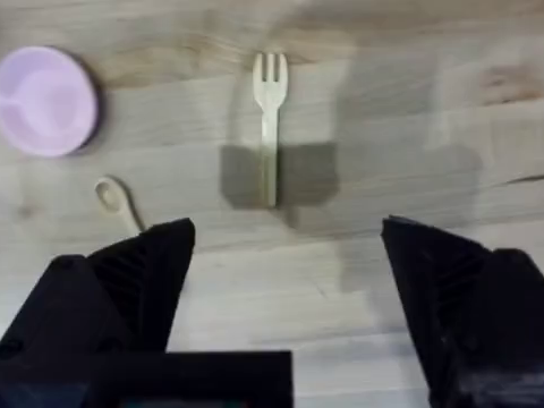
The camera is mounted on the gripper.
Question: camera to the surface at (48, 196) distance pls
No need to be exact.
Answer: 34cm

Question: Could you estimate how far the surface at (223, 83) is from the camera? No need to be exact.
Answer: 31cm

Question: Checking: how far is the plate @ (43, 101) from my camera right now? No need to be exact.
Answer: 32cm

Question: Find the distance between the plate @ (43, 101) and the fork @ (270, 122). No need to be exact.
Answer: 17cm

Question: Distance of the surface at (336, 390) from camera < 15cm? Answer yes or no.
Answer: no

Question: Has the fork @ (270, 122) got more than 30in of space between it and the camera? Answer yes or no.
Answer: no

